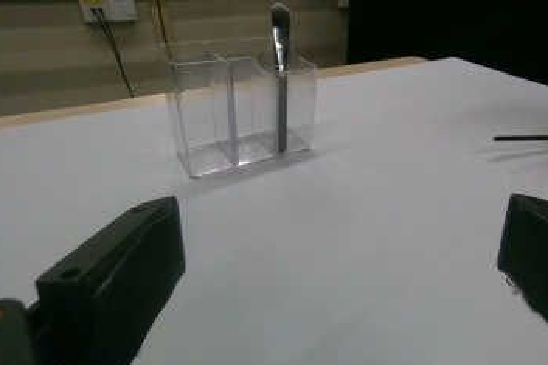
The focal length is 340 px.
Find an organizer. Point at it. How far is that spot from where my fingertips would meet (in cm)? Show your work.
Where the fingertips would meet: pixel (336, 208), depth ≈ 11.4 cm
Organizer: pixel (224, 90), depth ≈ 26.8 cm
Ahead = object depth - fingertip depth = 26.8 - 11.4 = 15.4 cm
Right of the fingertips ≈ -7.6 cm
Down from the fingertips ≈ -8.4 cm
Straight-line distance = √(ahead² + right² + down²) = √(15.4² + (-7.6)² + (-8.4)²) = 19.1 cm
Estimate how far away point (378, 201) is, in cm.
28.8
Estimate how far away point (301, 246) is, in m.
0.240
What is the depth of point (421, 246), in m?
0.247
